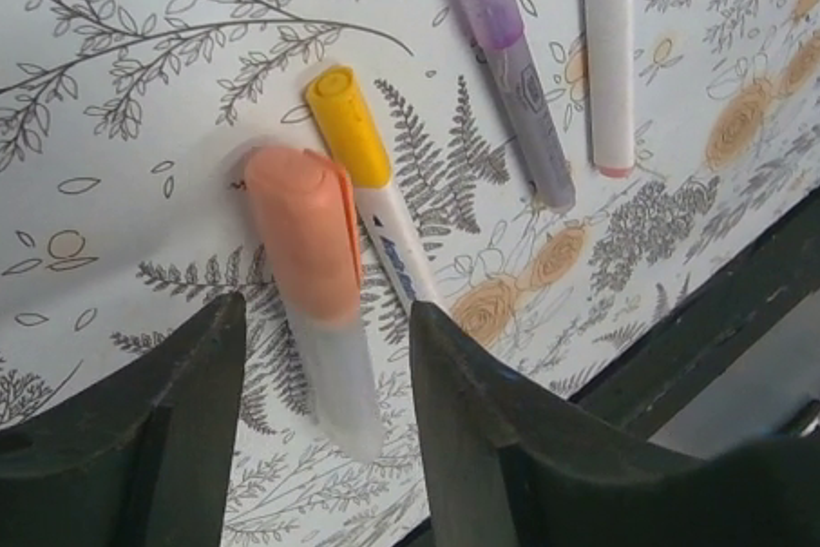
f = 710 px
Prompt: Which is the more compact object in reality, the yellow-orange cap at (335, 98) or the orange cap at (299, 192)?
Response: The yellow-orange cap.

Prompt: On screen, relative to the yellow-orange cap at (335, 98), is the orange cap at (299, 192) up or down?
Response: Down.

